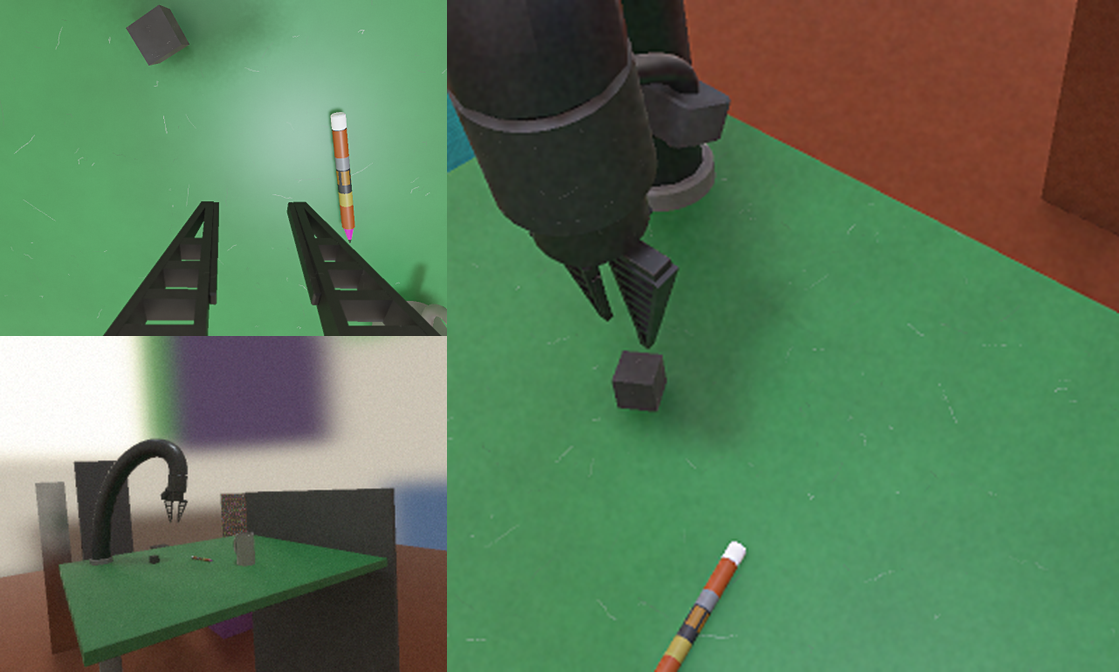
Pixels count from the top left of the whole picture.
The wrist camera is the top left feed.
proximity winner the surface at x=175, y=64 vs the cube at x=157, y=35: The cube at x=157, y=35
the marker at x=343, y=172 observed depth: 0.250 m
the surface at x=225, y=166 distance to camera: 0.271 m
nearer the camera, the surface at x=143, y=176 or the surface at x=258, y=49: The surface at x=258, y=49
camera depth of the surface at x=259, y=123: 0.253 m
